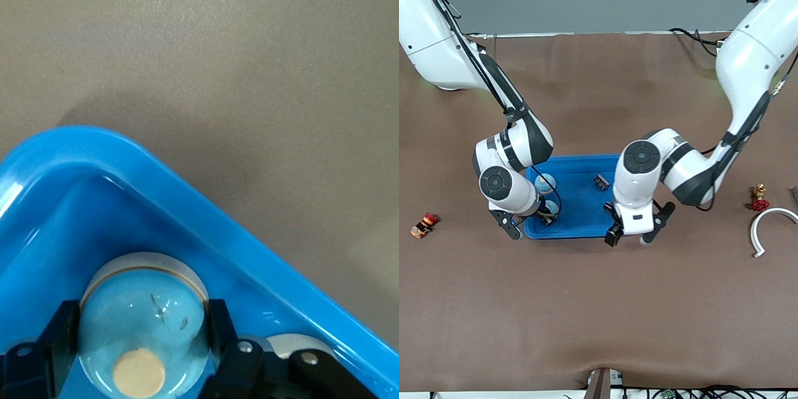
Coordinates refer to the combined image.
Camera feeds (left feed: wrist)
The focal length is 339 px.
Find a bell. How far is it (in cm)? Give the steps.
Pixel: (146, 316)
Endpoints: (78, 325), (207, 325)
Size in pixels = 207 - 78 = 129 px
Physical size ≈ 5.2 cm
Distance from the camera = focal length · physical size / size in pixels = 339 · 5.2 / 129 = 13.7 cm
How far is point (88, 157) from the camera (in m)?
0.116
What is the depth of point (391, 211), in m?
0.160
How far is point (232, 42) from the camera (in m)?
0.136
